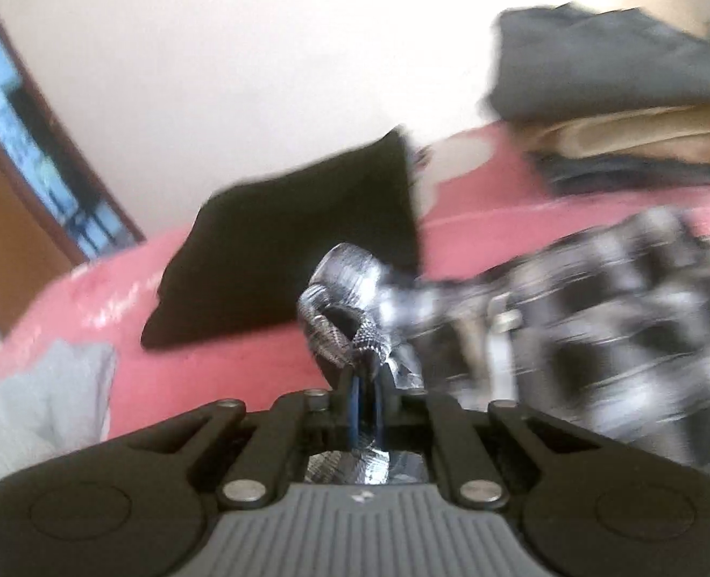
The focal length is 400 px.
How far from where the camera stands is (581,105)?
21.2 centimetres

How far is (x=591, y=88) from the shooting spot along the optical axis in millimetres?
209

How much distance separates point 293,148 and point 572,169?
49.28 inches

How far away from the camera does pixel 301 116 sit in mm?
1288

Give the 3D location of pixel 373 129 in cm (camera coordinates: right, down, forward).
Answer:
(6.1, -53.6, 128.4)

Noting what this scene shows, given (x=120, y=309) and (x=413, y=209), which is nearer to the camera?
(x=413, y=209)

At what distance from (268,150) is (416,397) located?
1.437 metres

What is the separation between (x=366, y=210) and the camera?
1.196ft

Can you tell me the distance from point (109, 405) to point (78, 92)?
162.9 centimetres

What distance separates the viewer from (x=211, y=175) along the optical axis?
149.2cm

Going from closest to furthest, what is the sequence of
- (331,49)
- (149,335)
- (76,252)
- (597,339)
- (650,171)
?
(597,339) → (650,171) → (149,335) → (331,49) → (76,252)

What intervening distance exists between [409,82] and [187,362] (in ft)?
3.726

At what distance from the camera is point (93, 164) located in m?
1.545

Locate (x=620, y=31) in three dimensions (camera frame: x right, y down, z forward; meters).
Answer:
(0.245, -0.239, 0.255)

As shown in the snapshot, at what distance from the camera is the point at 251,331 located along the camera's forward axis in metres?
0.332

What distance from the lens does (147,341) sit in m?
0.386

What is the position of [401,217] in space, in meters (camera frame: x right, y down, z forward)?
(0.040, -0.062, 0.346)

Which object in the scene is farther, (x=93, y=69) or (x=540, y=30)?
(x=93, y=69)

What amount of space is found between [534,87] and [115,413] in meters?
0.453

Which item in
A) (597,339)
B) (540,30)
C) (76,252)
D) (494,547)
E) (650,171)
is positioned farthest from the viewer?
(76,252)

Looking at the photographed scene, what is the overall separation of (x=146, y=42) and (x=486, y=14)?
1.164 metres

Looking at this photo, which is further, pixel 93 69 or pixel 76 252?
pixel 76 252

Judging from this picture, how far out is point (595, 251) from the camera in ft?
0.674
